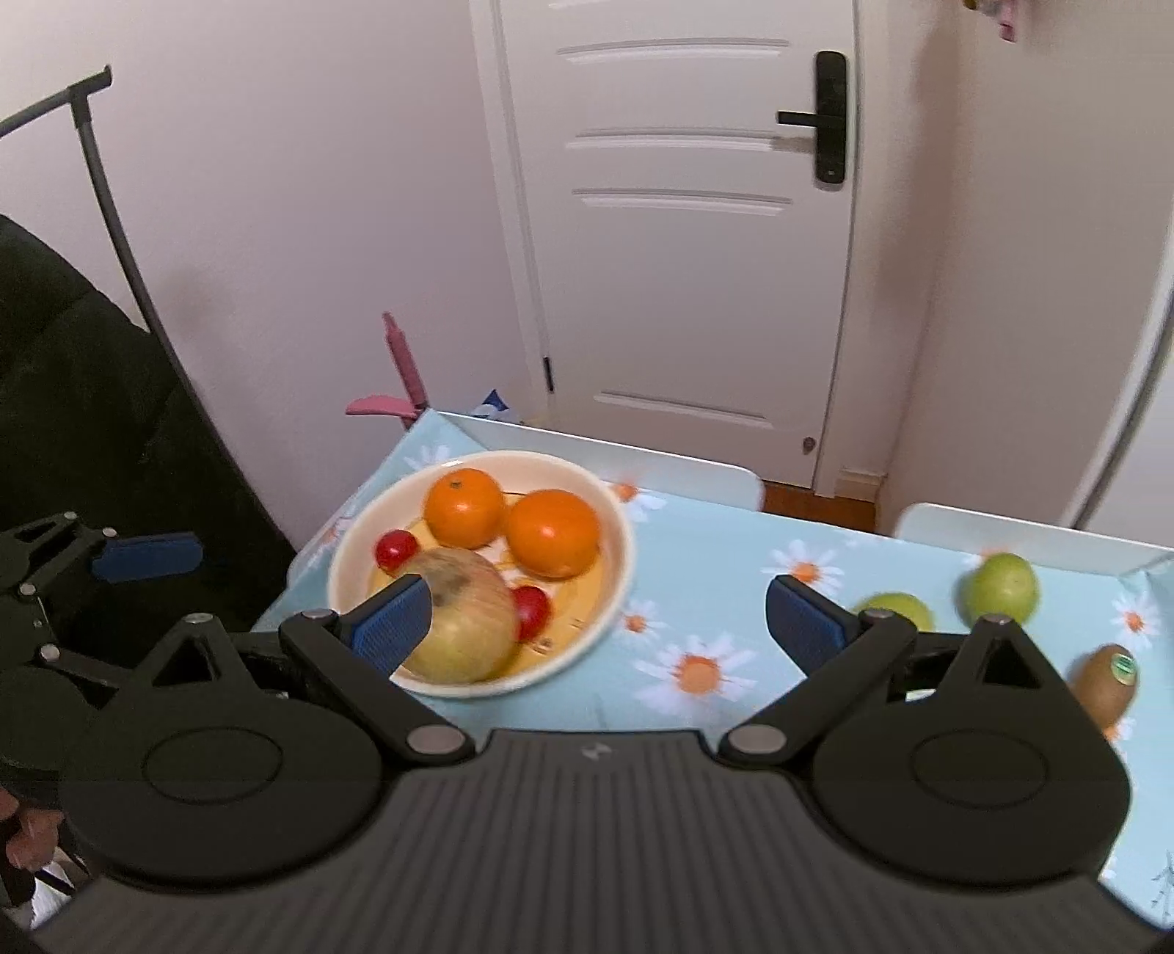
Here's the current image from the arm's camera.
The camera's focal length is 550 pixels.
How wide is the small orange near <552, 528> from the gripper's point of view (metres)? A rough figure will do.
0.06 m.
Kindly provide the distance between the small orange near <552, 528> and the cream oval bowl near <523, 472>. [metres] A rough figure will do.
0.09 m.
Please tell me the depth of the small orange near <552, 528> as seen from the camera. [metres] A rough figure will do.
0.33 m.
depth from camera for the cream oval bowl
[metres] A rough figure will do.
0.41 m.
